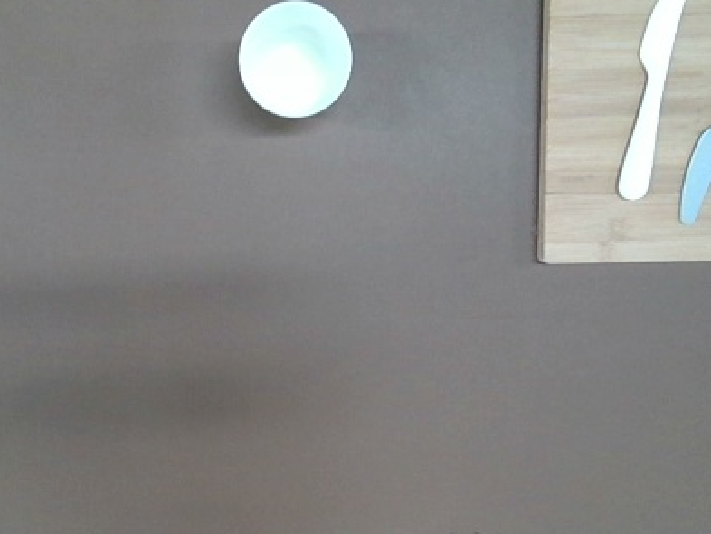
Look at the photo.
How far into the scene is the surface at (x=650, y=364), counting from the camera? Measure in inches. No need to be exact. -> 23 in or so.
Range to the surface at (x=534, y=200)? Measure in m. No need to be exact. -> The surface at (x=534, y=200) sits about 0.57 m away.
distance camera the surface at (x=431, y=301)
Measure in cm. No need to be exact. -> Roughly 58 cm from the viewpoint.
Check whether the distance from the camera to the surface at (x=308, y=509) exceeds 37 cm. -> Yes.
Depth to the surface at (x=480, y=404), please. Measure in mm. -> Depth: 588 mm.
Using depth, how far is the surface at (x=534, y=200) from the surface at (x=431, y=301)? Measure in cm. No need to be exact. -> Just about 11 cm.
